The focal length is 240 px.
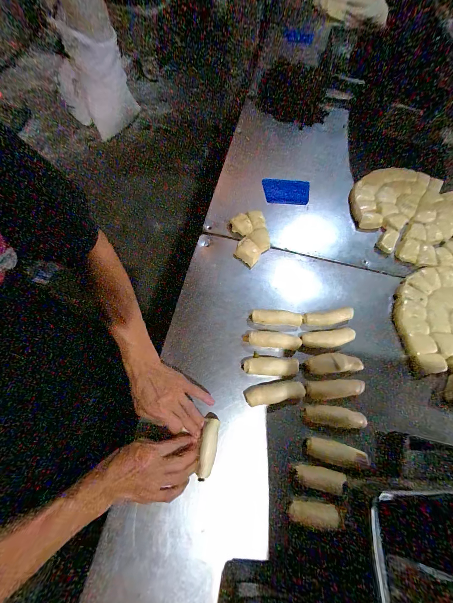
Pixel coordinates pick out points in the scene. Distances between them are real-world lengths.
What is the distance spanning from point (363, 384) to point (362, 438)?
9.3 centimetres

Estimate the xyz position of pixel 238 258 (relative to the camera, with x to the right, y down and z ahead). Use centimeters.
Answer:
(2.7, -10.0, 56.8)

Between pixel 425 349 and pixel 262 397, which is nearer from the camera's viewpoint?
pixel 262 397

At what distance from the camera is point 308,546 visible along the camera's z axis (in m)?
0.370

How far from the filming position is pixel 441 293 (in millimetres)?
557

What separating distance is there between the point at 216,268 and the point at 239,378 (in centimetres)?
24.6

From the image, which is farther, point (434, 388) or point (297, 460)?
point (434, 388)

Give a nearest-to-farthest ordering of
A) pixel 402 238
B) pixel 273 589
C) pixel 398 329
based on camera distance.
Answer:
1. pixel 273 589
2. pixel 398 329
3. pixel 402 238

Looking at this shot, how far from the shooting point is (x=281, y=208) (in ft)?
2.180

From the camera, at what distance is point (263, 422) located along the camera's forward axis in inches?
17.64

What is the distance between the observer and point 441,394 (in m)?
0.468

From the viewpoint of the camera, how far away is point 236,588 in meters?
0.356

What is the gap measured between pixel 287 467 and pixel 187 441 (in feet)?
0.599

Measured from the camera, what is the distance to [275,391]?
0.436 meters

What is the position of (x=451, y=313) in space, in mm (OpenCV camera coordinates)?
(500, 26, 538)

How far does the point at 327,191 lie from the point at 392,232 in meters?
0.214

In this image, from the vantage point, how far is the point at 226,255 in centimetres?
57.1

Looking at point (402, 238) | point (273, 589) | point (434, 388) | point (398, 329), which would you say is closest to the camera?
point (273, 589)

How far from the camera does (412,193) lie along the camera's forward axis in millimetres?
700

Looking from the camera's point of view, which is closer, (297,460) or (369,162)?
(297,460)

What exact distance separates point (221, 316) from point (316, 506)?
362 mm

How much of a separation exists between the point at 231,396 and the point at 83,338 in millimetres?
279

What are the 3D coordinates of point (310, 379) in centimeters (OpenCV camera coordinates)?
(16.4, 15.1, 47.0)
